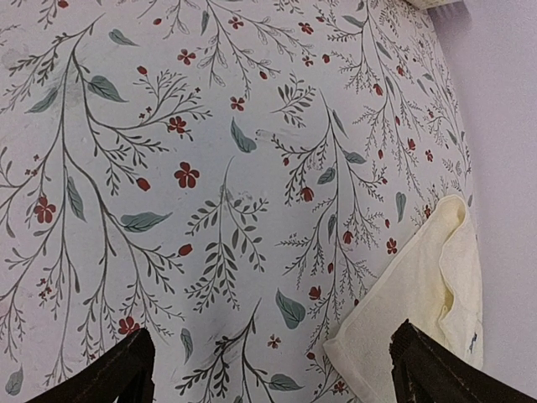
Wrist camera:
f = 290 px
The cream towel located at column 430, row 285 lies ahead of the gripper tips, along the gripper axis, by 5.8 in.
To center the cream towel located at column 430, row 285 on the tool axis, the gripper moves 7.1 in to the right and 4.7 in down.
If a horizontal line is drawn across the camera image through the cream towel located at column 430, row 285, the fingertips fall below it.
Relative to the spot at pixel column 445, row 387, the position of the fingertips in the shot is higher.
